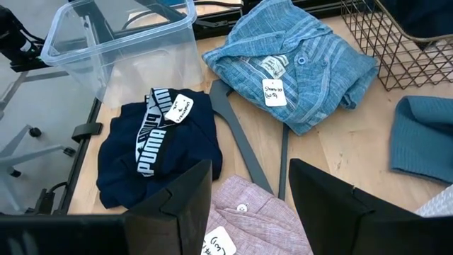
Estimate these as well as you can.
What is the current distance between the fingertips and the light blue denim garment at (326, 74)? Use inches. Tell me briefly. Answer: My estimate: 12.3 inches.
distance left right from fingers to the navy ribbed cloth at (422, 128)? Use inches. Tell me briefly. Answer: 11.2 inches to the right, more or less.
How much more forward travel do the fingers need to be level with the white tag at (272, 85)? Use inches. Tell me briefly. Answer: 11.1 inches or so.
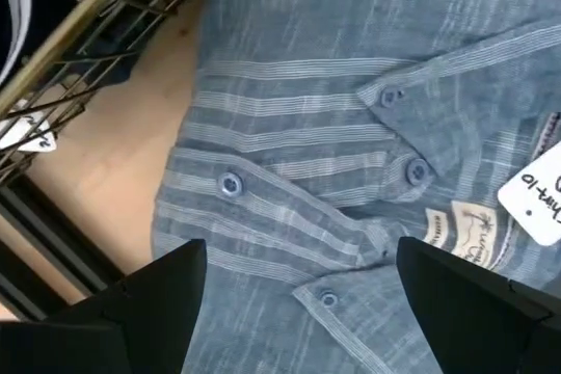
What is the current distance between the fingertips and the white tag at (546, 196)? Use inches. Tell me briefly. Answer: My estimate: 5.5 inches.
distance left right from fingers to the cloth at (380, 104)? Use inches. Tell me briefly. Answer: 1.6 inches to the right, more or less.
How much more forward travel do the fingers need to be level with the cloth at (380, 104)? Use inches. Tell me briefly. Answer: 2.3 inches or so.
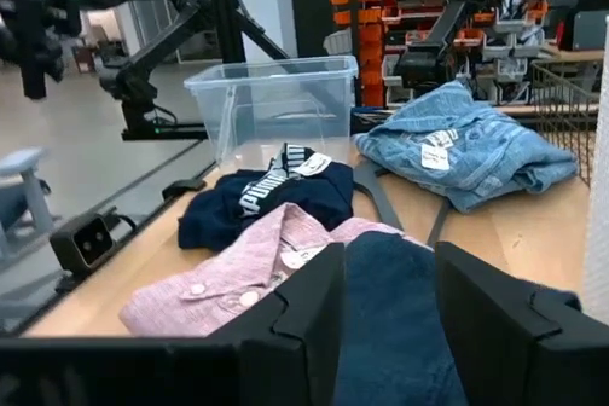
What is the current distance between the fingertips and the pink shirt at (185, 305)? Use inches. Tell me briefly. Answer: My estimate: 8.6 inches.
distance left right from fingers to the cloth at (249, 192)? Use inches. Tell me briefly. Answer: 5.0 inches to the left, more or less.
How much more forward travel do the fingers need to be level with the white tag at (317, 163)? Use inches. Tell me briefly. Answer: 16.4 inches or so.
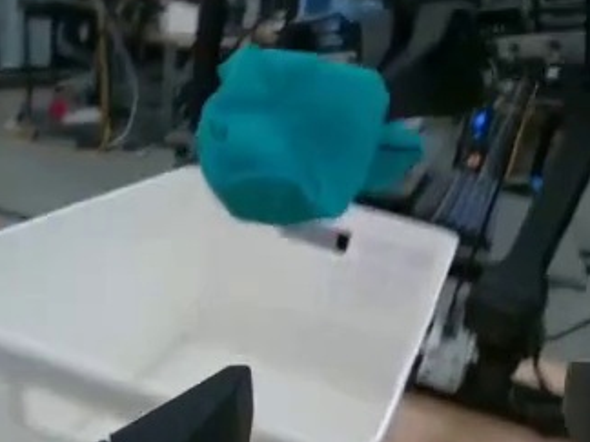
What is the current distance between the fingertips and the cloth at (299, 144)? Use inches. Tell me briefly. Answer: My estimate: 5.7 inches.
